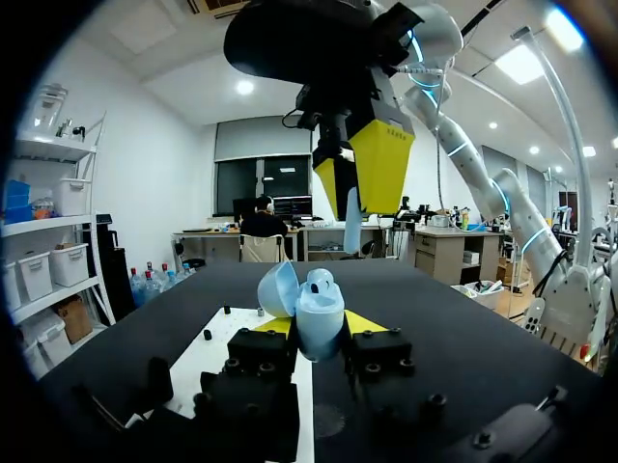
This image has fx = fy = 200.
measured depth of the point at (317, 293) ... 10.4 centimeters
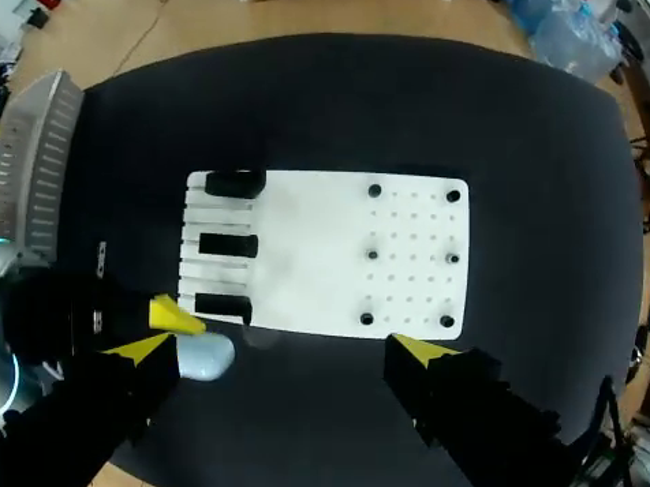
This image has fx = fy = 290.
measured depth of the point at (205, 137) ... 29.7 centimeters
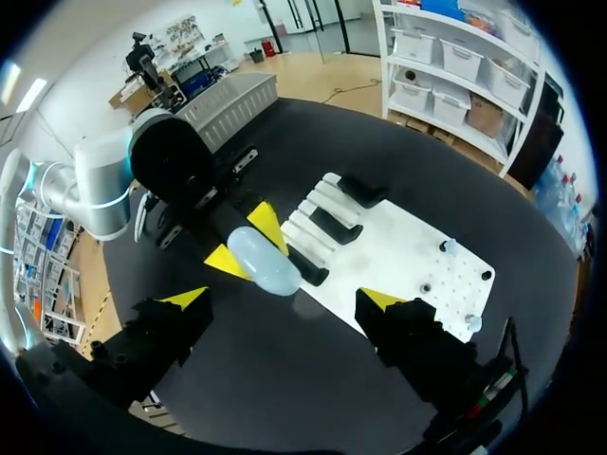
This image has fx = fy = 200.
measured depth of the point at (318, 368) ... 17.9 centimeters
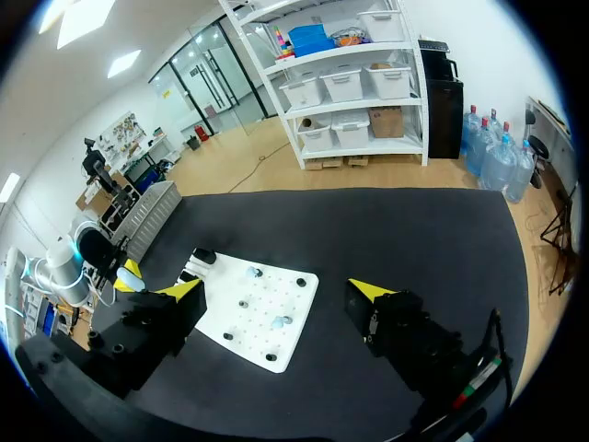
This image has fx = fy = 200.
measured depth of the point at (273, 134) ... 270.5 centimeters
